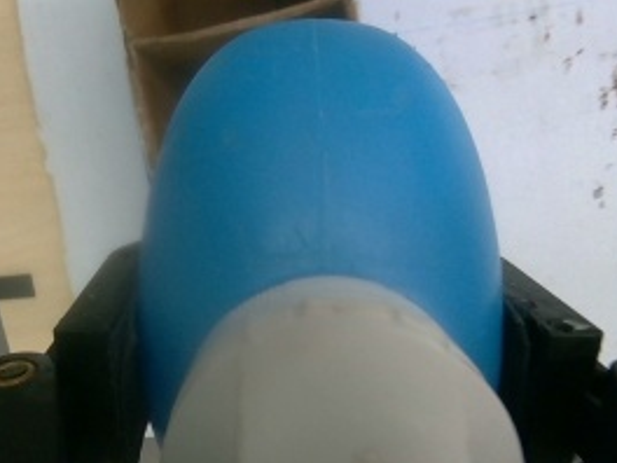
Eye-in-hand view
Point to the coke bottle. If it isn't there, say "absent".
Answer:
absent
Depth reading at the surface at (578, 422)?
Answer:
7.9 centimeters.
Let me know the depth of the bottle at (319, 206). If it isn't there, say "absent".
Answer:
7.2 centimeters.
